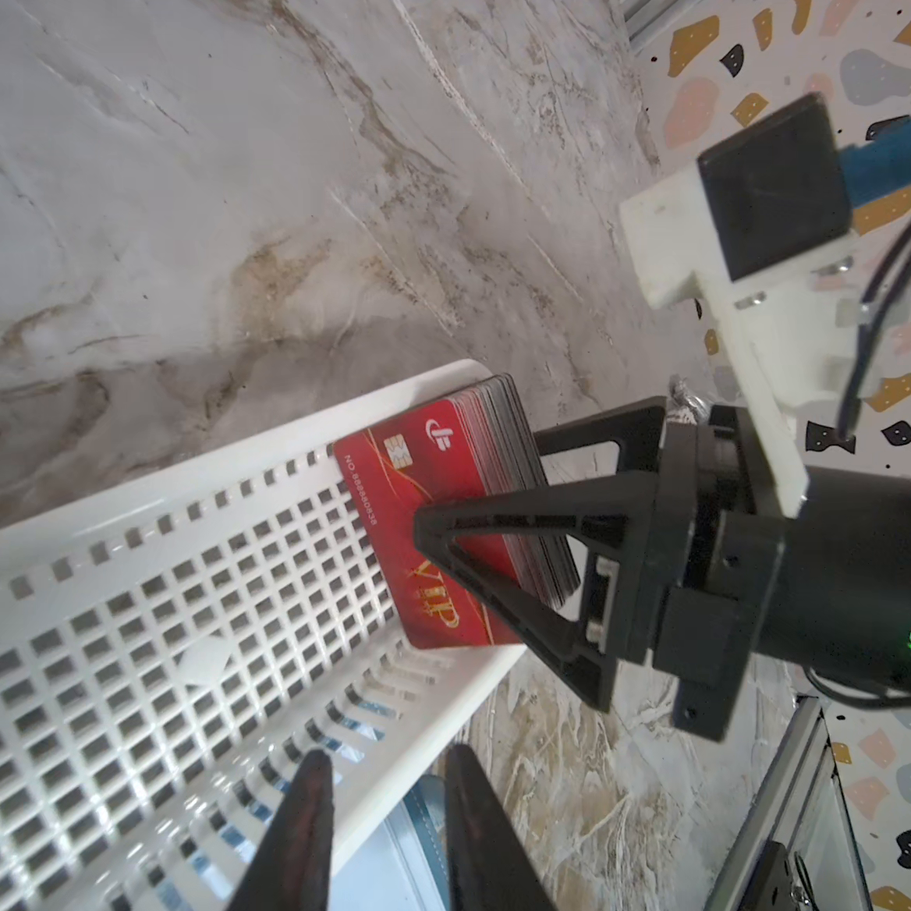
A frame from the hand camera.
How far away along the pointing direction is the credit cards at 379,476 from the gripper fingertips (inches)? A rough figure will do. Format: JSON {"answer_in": 4}
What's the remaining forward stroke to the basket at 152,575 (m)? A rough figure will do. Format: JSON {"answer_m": 0.06}
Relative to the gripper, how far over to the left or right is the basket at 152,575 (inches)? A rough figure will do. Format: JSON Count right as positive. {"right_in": -3}
